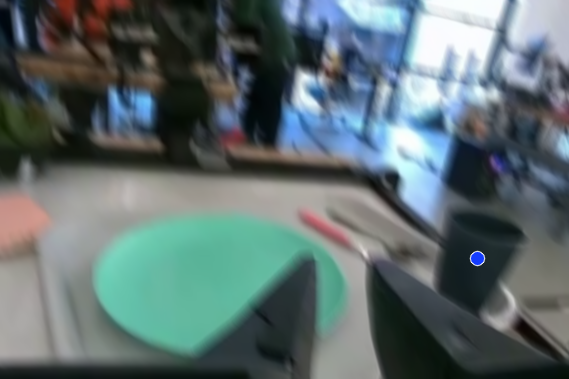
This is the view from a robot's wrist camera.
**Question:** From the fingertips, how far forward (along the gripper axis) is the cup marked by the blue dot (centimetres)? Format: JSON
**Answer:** {"value_cm": 26}

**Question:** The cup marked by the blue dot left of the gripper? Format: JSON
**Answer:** {"value": false}

